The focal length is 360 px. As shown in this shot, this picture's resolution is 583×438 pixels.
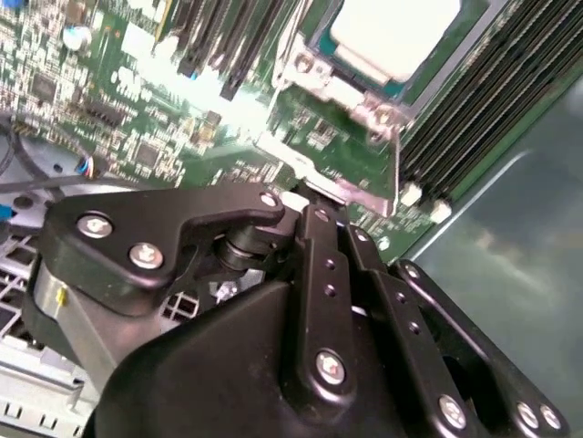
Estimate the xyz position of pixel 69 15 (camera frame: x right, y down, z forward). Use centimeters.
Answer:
(-10.1, -9.2, 16.4)

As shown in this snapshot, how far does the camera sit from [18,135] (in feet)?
0.661

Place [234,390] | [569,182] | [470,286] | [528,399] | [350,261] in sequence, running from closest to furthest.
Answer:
1. [234,390]
2. [528,399]
3. [350,261]
4. [569,182]
5. [470,286]

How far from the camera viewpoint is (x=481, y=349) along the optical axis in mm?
98

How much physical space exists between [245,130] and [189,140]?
31 millimetres

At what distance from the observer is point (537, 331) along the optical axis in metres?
0.190

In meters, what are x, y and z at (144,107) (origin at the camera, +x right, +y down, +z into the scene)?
(-0.076, -0.056, 0.186)

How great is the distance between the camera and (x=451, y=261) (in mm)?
192

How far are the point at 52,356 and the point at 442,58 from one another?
0.781 feet

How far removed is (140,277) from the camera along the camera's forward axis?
68 millimetres

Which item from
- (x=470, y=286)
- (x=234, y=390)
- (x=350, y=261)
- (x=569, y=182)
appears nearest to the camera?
(x=234, y=390)

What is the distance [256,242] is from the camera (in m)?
0.113

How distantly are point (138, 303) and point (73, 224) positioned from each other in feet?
0.067

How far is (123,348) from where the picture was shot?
0.067 m

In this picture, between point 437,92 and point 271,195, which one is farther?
point 437,92

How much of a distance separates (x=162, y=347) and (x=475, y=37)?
0.176m

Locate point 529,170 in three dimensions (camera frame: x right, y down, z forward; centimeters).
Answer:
(11.6, -2.2, 17.3)

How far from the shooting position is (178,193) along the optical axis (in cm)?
9.8

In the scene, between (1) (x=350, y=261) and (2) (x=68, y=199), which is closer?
(2) (x=68, y=199)

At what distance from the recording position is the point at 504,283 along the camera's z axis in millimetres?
169

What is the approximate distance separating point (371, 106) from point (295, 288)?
119 mm

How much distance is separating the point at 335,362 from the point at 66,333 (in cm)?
5.6

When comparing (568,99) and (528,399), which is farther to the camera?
(568,99)
